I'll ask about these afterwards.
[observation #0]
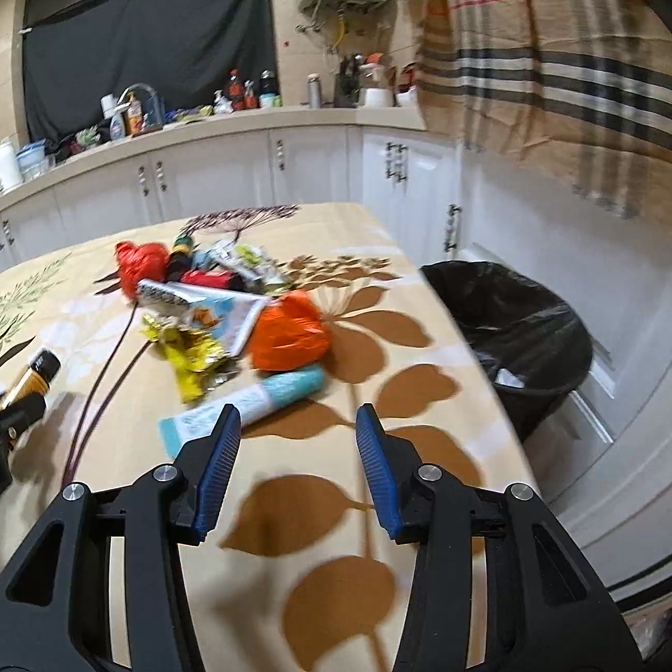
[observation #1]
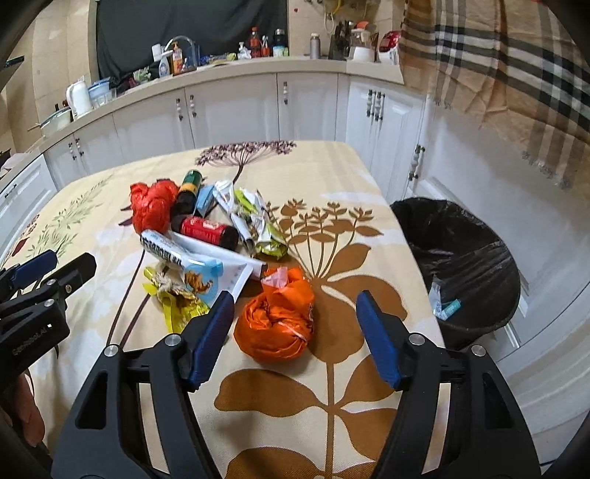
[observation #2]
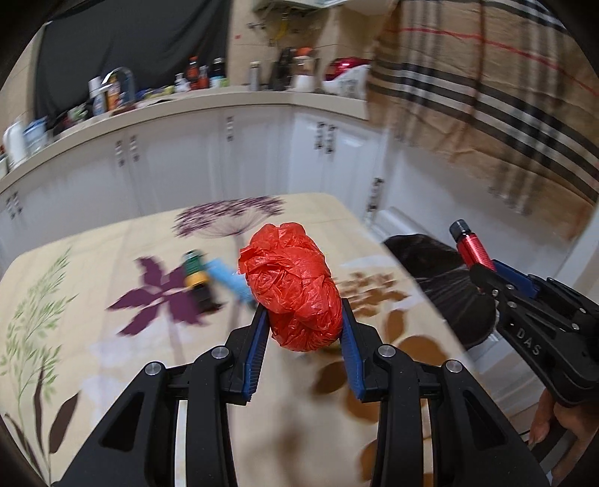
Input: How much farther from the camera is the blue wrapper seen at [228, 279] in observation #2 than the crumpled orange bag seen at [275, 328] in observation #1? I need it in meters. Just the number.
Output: 0.107
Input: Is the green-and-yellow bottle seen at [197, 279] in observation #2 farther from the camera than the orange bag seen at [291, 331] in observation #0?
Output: yes
